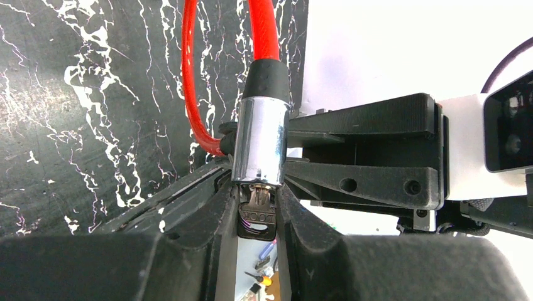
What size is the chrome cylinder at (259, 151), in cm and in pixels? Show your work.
Actual size ≈ 3.9 cm
Opposite edges: (257, 183), (265, 96)
Size in the image = sqrt((265 - 257)^2 + (183 - 96)^2) = 87 px
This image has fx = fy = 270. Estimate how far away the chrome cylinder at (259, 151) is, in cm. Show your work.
Depth = focal length * actual size / size in the image = 270 * 3.9 / 87 = 12.1 cm
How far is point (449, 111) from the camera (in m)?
0.156
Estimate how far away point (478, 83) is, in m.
0.531
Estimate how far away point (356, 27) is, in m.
0.619
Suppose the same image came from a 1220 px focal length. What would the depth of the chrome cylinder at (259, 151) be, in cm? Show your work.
Depth = focal length * actual size / size in the image = 1220 * 3.9 / 87 = 54.7 cm
